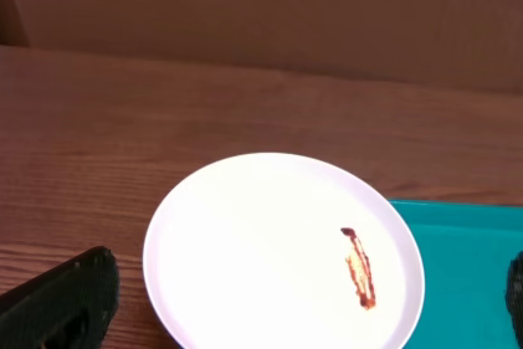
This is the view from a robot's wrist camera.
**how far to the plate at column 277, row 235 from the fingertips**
Looks like 22.3 centimeters.

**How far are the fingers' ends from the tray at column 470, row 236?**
Around 28.6 centimeters, I'd say.

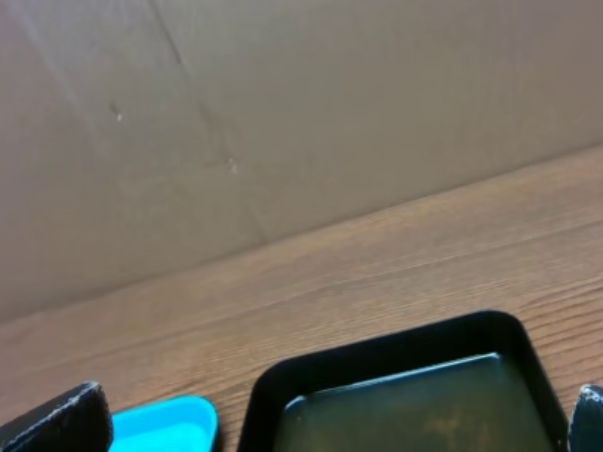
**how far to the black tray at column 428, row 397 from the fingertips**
Looks like 25.0 centimeters.

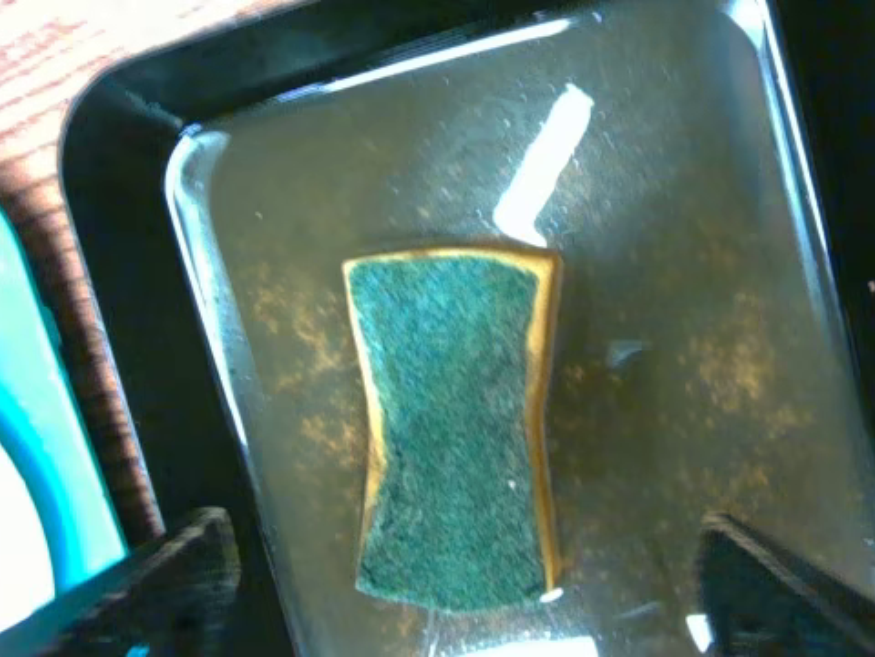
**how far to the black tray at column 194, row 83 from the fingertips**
Looks like 13.3 centimeters.

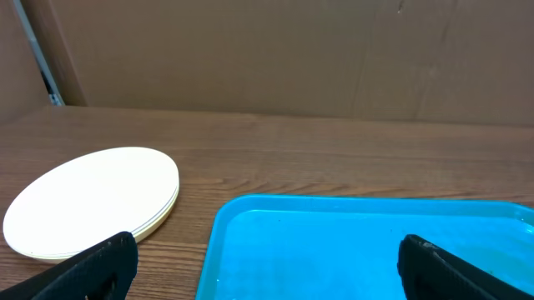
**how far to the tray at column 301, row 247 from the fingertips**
Looks like 21.7 centimeters.

